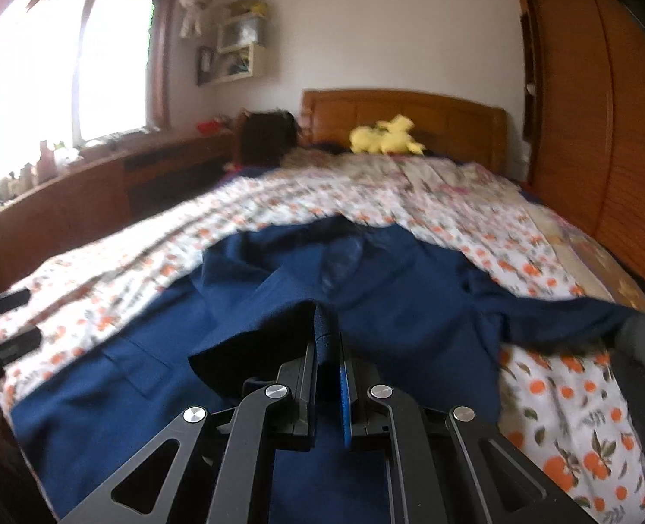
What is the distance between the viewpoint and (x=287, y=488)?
0.441 feet

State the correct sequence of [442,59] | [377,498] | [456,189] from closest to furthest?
[377,498] < [456,189] < [442,59]

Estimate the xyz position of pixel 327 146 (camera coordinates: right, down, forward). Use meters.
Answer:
(0.028, -0.770, 1.652)

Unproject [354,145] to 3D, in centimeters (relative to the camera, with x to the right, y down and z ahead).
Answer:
(20.0, -74.1, 155.8)

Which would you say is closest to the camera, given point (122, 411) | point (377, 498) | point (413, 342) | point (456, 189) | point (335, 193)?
point (377, 498)

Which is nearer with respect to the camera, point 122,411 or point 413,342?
point 122,411

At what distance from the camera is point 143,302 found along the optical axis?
1.168ft

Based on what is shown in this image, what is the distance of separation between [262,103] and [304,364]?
2.31 m

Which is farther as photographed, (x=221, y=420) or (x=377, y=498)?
(x=377, y=498)

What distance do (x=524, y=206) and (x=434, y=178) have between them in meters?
0.56

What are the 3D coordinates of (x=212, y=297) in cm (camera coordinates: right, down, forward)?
(-15.0, 4.7, 33.8)

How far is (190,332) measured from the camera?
291 millimetres

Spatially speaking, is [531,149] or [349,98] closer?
[531,149]

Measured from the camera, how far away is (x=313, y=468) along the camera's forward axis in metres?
0.15

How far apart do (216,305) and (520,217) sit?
2.779ft

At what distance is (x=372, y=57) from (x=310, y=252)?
1.82 m

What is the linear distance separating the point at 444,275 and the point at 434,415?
1.213 ft

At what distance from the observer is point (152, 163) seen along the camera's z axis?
118.9 cm

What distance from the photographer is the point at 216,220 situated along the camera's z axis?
2.152ft

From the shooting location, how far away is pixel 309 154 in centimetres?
155.8

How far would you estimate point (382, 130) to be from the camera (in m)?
1.54

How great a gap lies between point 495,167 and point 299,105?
1.52m

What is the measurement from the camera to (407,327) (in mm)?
301
